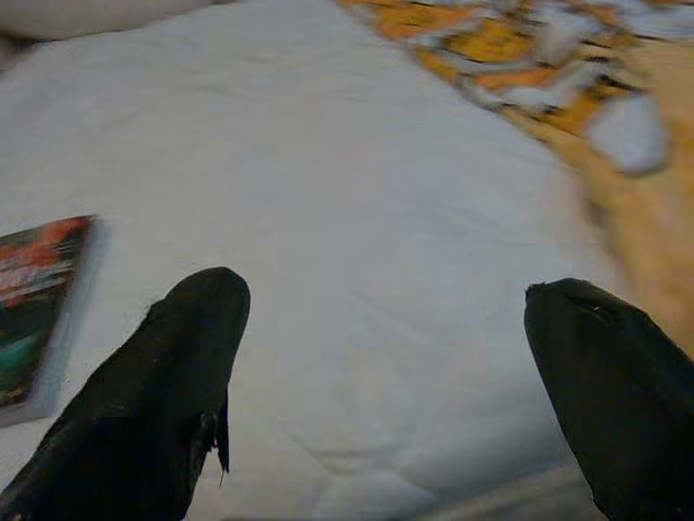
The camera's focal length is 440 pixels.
- How far away from the viewer does the spot at pixel column 608, row 157 sit? Measure in inches. Digits only.
= 13.2
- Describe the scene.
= Two dark gripper fingers reach over a white, slightly wrinkled cloth surface. A flat item with a red, black and green cover lies at the left edge, and a tan and orange patterned fabric is at the upper right. The image is somewhat blurry.
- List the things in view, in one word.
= Fabric
- Compared with the book located at column 38, row 305, is the spot at pixel column 301, row 168 farther from the camera? (Y/N)
= Y
- Say which is more distant from the camera: the spot at pixel column 568, row 124 or the spot at pixel column 513, row 278.
= spot at pixel column 568, row 124
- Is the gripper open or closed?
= It is open
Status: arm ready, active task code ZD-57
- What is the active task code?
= The active task code is ZD-57.
